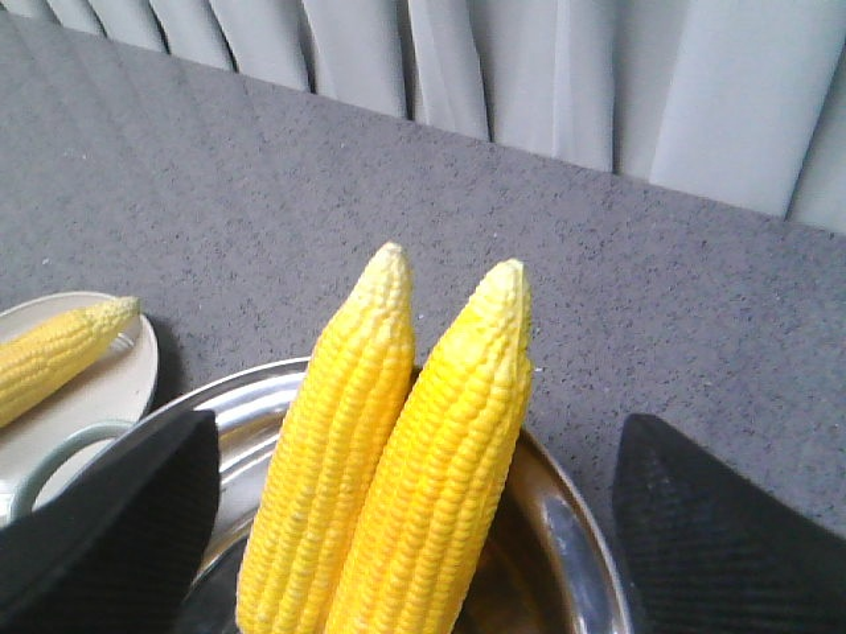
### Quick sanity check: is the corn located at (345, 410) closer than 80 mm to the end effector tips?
No

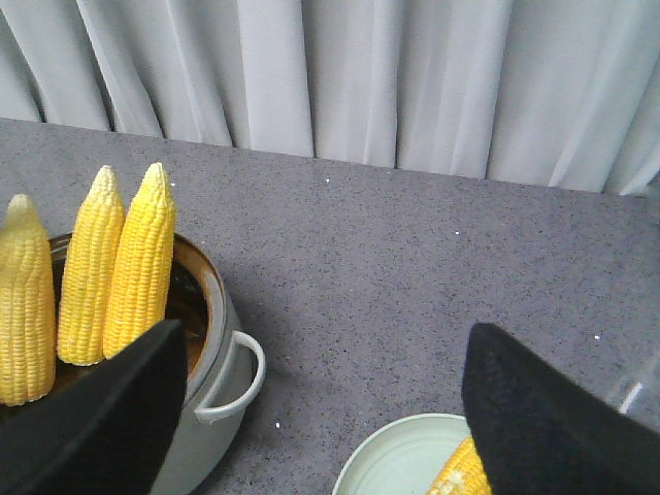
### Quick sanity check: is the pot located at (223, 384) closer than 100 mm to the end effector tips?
No

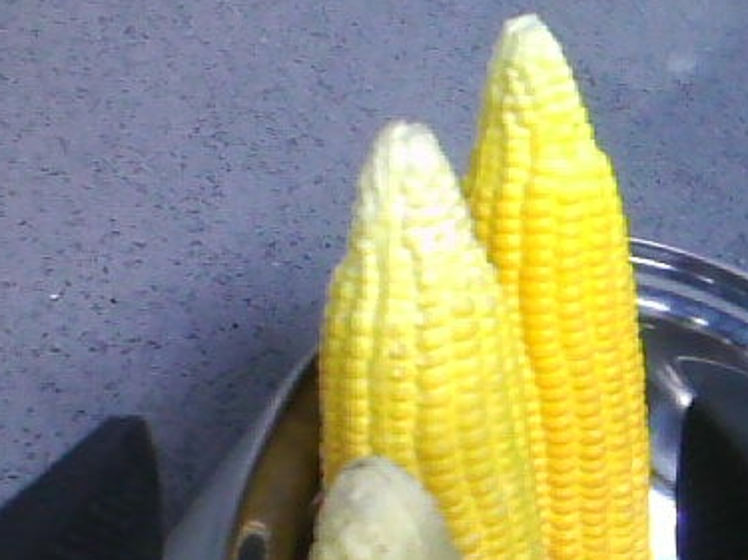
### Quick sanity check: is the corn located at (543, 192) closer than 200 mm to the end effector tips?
Yes

